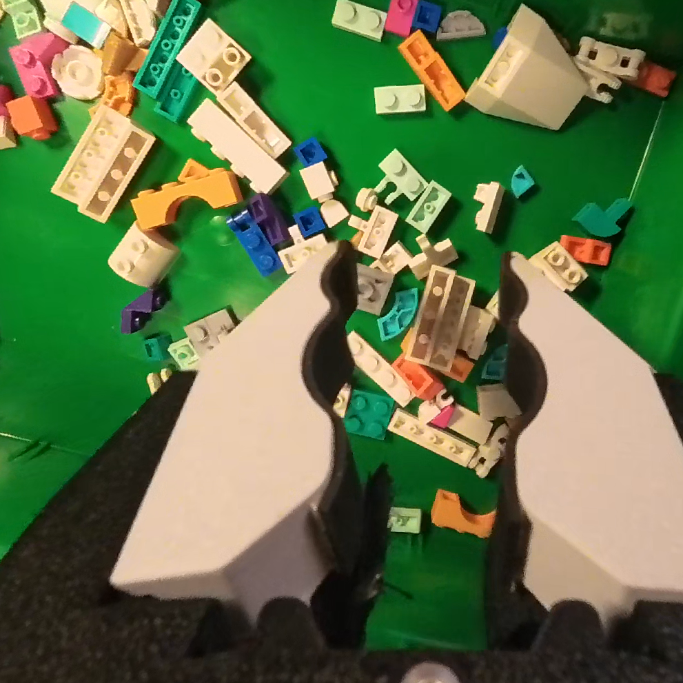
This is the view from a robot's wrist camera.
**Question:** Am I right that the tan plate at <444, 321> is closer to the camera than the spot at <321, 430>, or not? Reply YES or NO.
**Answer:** NO

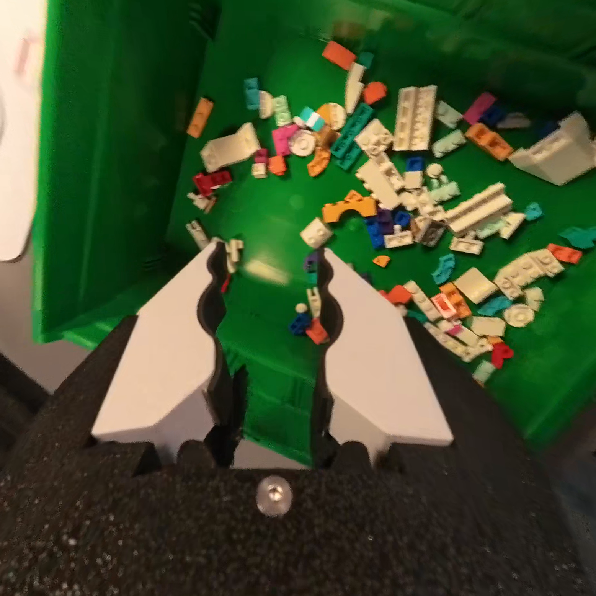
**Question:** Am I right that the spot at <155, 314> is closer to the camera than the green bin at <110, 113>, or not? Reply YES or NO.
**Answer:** YES

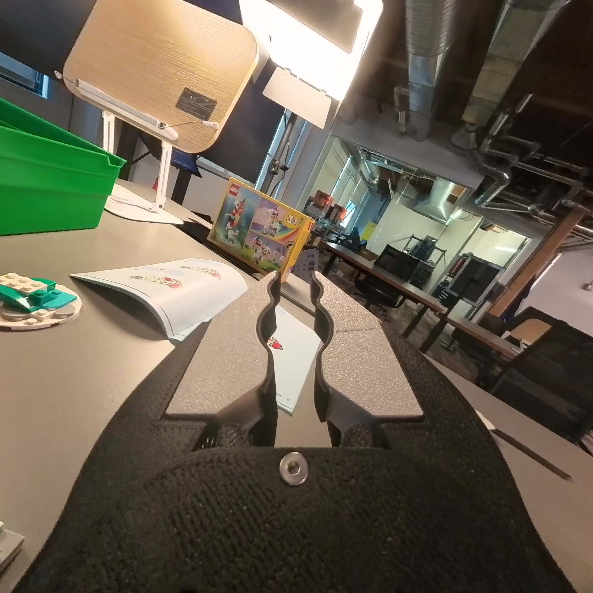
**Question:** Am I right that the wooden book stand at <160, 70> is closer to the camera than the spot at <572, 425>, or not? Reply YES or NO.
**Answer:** YES

